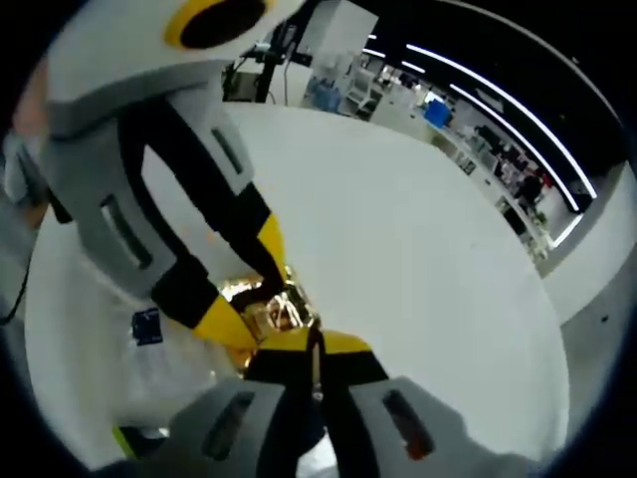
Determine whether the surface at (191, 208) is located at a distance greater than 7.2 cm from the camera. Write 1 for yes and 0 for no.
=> 1
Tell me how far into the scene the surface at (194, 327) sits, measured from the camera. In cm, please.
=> approx. 6.4 cm
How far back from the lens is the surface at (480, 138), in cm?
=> approx. 311.8 cm
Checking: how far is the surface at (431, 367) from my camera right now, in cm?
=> approx. 12.9 cm
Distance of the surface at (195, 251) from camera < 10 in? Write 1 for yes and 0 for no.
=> 1
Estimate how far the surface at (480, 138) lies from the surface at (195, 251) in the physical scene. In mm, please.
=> approx. 5208 mm
